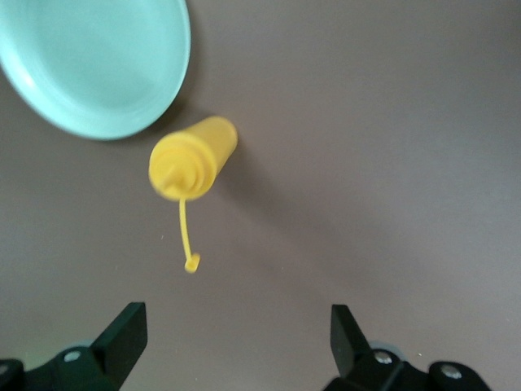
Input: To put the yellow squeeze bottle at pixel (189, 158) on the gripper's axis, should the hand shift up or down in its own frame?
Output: Up
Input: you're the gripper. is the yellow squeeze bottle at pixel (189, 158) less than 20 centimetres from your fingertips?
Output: Yes
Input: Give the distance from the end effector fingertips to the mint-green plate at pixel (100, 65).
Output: 30.3 centimetres
